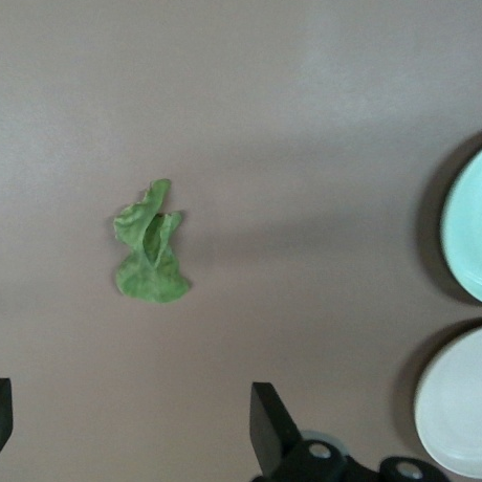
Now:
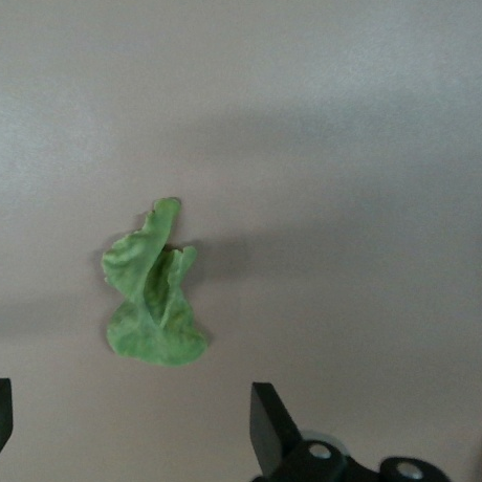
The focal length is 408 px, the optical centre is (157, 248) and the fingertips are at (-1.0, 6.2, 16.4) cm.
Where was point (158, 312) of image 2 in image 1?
[153, 258]
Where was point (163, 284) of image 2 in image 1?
[157, 238]
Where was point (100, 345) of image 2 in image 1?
[109, 288]
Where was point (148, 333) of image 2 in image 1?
[145, 276]
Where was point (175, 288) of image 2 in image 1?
[165, 241]
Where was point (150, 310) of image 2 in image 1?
[147, 256]
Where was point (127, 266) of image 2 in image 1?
[131, 225]
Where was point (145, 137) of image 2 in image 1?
[146, 136]
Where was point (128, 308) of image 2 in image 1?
[131, 257]
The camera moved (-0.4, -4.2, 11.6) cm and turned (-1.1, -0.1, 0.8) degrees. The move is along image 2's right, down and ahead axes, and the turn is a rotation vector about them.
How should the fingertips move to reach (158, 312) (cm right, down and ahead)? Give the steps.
Match in image 1: (153, 258)
Lens distortion: small
With the camera's turn undone = (153, 258) rotated by (1.1, 0.1, -0.8) degrees = (154, 250)
Parallax in y = 250 - 312 = -62 px
Pixels from centre = 250 - 248 = 2 px
Depth = (focal length * move down - pixels from centre * move ahead) / parallax = (408 * (-4.2) - 2 * 11.6) / (-62) = (-1713.6 - 23.2) / (-62) = -1736.8 / (-62) = 28.0 cm
Right of the camera = (x - centre x) * depth / focal length = (158 - 157) * 28.0 / 408 = 0.1 cm
Down from the camera = (y - centre y) * depth / focal length = (312 - 248) * 28.0 / 408 = 4.4 cm
Offset = (right, down, depth) - fingertips = (0.1, 4.4, 28.0) - (-1.0, 6.2, 16.4) = (1.1, -1.8, 11.6) cm
Between the fingers? no
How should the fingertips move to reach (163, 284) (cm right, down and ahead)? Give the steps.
Match in image 1: (157, 238)
Lens distortion: small
With the camera's turn undone = (157, 238) rotated by (1.1, 0.1, -0.8) degrees = (158, 230)
Parallax in y = 230 - 284 = -54 px
Pixels from centre = 230 - 248 = -18 px
Depth = (focal length * move down - pixels from centre * move ahead) / parallax = (408 * (-4.2) - (-18) * 11.6) / (-54) = (-1713.6 - (-208.8)) / (-54) = -1504.8 / (-54) = 27.9 cm
Right of the camera = (x - centre x) * depth / focal length = (163 - 157) * 27.9 / 408 = 0.4 cm
Down from the camera = (y - centre y) * depth / focal length = (284 - 248) * 27.9 / 408 = 2.5 cm
Offset = (right, down, depth) - fingertips = (0.4, 2.5, 27.9) - (-1.0, 6.2, 16.4) = (1.4, -3.7, 11.5) cm
Between the fingers? no
